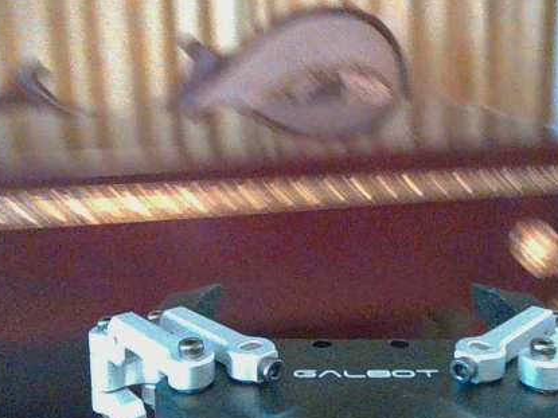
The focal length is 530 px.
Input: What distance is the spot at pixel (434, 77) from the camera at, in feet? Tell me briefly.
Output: Depth: 7.5 feet.
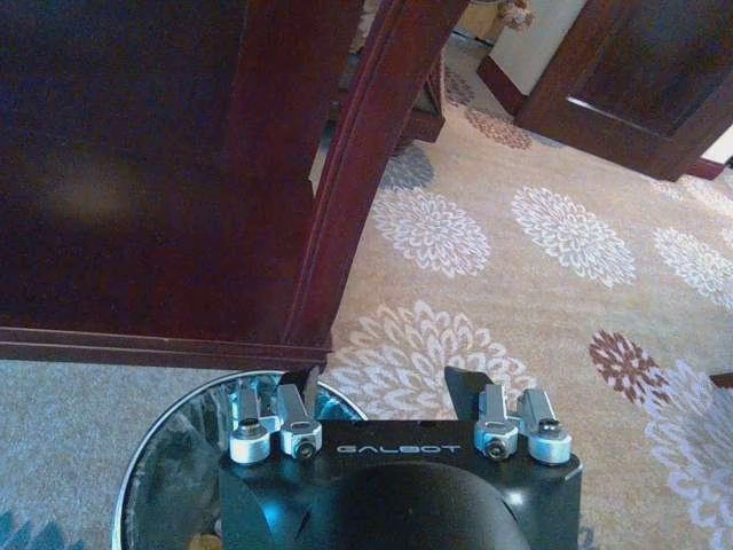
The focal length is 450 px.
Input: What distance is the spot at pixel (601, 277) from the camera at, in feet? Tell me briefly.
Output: Depth: 4.2 feet.
